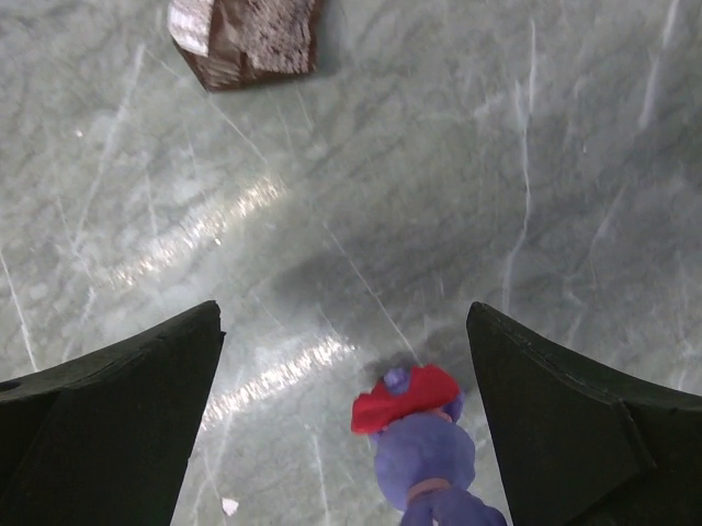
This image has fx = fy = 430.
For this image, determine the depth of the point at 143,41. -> 17 cm
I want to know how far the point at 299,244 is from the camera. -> 18 cm
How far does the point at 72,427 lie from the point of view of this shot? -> 7 cm
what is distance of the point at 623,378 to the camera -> 8 cm
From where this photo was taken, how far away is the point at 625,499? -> 7 cm
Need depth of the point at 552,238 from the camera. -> 17 cm
